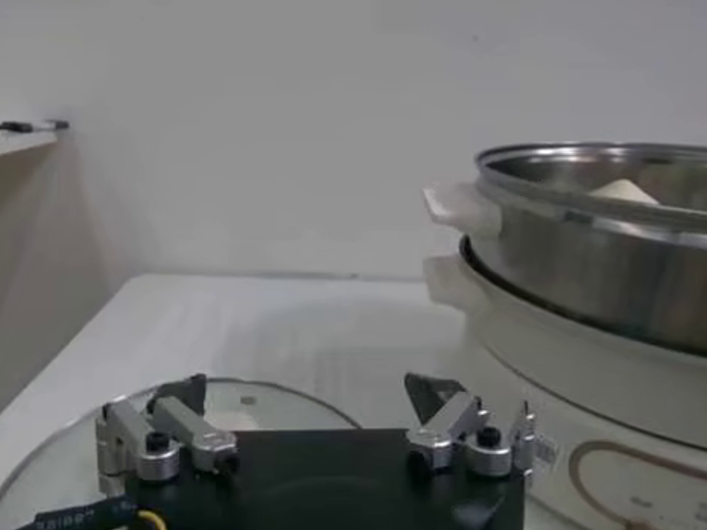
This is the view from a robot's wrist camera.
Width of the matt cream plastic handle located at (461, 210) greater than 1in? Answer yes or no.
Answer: yes
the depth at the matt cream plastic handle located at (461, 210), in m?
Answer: 0.340m.
